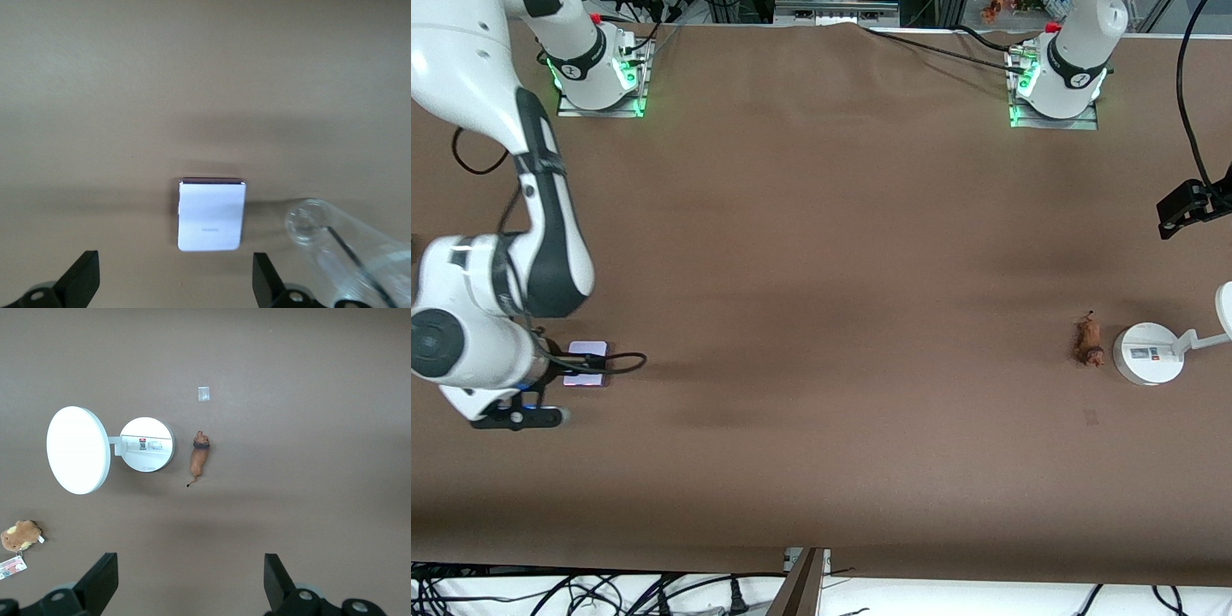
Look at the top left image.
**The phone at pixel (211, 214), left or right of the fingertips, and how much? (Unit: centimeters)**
Maybe 3.0 centimeters to the right.

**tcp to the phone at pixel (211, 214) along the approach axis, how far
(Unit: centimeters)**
It's 14.0 centimeters.

